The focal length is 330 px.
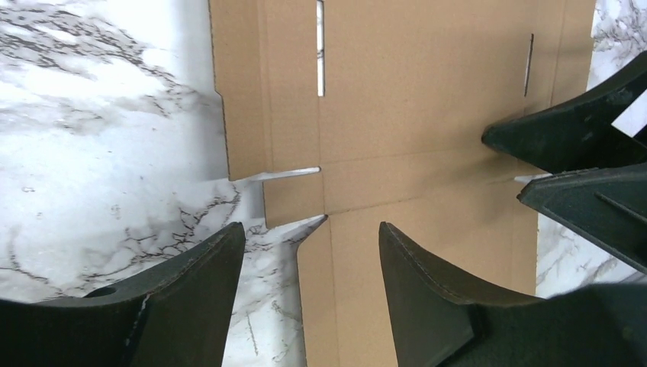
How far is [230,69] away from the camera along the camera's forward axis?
161 mm

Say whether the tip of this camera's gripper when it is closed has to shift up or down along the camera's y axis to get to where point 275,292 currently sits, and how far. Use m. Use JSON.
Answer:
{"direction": "down", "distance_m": 0.044}

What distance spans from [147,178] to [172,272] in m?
0.08

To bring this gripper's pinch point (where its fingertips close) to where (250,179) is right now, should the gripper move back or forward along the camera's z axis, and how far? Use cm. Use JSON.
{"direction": "forward", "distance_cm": 2.8}

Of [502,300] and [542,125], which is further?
[542,125]

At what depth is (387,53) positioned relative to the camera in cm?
20.4

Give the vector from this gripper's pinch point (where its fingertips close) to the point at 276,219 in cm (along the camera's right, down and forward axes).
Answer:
(-2.1, 0.0, 4.0)

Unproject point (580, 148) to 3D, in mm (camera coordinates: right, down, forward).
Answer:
(195, -30, 252)

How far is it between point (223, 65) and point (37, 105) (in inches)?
2.99

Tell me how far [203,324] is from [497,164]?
0.27 meters

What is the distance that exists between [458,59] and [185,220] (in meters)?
0.21

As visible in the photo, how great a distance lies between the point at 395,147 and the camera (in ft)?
0.73

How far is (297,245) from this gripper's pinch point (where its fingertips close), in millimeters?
54

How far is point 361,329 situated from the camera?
0.24 meters

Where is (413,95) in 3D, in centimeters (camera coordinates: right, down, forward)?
(5.8, -6.2, 22.1)

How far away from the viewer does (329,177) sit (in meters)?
0.20

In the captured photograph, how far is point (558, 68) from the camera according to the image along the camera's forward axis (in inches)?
11.65

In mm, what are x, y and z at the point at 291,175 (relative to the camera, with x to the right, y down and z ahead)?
(-20, -7, 188)

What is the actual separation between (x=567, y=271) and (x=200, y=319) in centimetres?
43.9

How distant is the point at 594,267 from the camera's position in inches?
16.67

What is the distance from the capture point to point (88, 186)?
0.14 m

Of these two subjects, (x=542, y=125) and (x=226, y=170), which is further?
(x=542, y=125)

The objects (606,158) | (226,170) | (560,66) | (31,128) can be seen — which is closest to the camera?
(31,128)

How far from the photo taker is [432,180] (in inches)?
9.63

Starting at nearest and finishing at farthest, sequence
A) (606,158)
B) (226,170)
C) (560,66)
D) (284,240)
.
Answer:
(226,170), (284,240), (606,158), (560,66)

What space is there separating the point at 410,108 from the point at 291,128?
0.09 m

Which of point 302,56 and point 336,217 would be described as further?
point 336,217
